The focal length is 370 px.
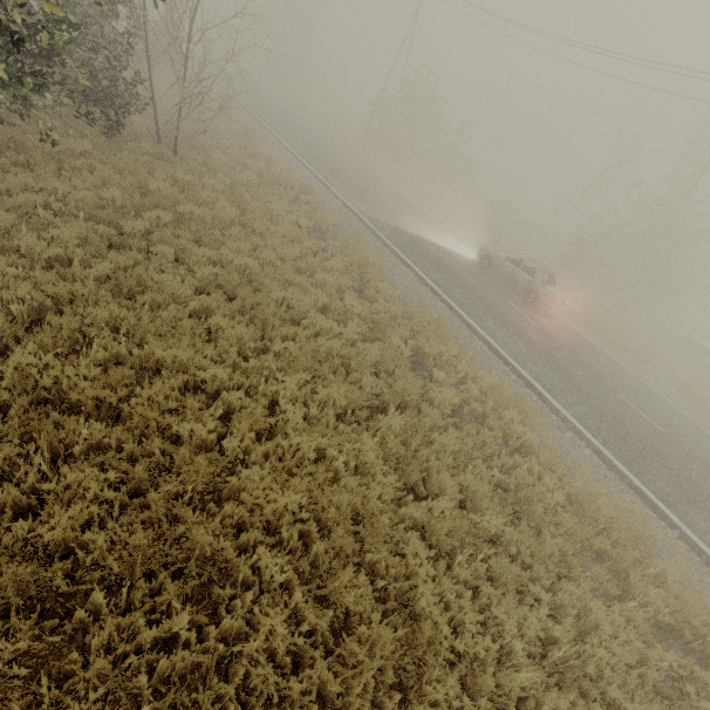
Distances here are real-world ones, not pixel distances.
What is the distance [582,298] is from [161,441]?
69.6 ft

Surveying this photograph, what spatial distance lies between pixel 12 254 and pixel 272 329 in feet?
14.1

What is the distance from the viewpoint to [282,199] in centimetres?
1384

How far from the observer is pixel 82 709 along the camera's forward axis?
2.80m

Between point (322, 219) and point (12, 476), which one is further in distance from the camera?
point (322, 219)

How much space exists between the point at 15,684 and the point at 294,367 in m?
4.68

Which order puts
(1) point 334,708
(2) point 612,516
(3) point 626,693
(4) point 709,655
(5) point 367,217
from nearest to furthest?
(1) point 334,708
(3) point 626,693
(4) point 709,655
(2) point 612,516
(5) point 367,217

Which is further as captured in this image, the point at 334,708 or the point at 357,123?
the point at 357,123

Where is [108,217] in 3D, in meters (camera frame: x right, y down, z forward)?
(-5.24, -2.93, 7.99)

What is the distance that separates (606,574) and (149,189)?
43.7 feet

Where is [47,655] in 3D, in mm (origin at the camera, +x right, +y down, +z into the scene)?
(-2621, 2560, 3197)

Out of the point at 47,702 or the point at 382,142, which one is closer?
the point at 47,702

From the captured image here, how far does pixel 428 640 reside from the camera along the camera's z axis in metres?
4.08

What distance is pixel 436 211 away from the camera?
82.7 ft

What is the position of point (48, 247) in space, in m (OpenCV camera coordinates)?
(-5.48, -1.92, 6.73)

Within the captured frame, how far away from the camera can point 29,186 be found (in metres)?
7.73

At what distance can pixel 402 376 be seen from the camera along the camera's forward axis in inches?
307

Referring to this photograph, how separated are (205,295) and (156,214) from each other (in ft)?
9.60

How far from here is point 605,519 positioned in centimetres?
686

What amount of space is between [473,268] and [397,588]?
47.3 feet

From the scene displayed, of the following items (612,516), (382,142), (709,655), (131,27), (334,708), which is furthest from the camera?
(382,142)
